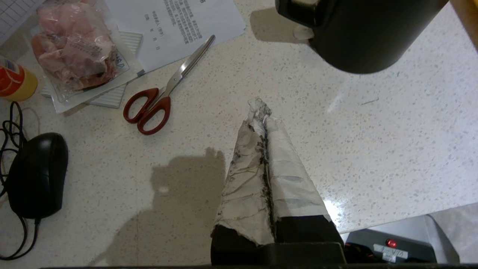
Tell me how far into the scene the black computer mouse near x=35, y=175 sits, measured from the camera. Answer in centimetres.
32.0 centimetres

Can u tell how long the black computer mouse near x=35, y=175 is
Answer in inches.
4.5 inches

